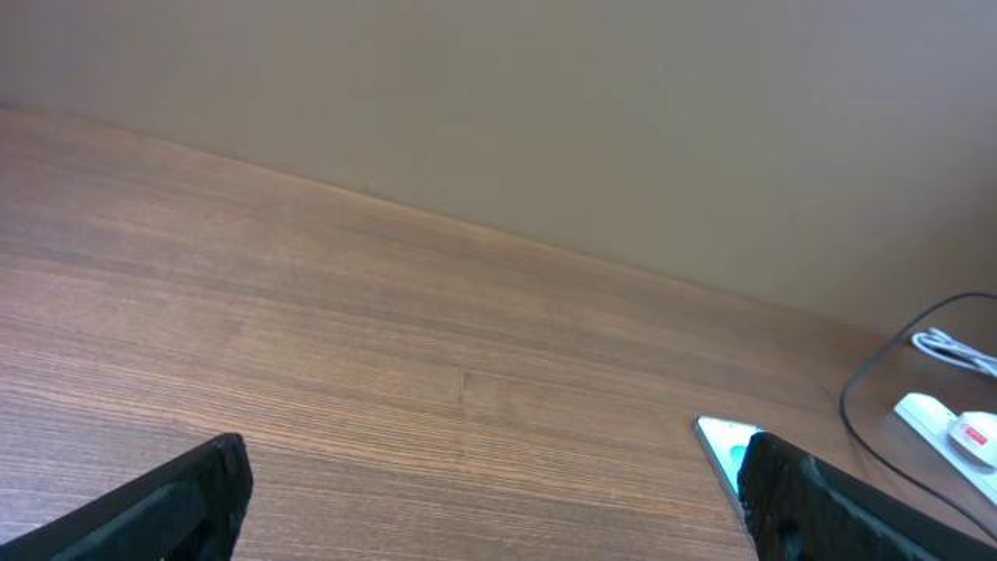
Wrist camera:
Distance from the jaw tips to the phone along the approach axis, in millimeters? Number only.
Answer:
246
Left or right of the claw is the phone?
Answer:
right
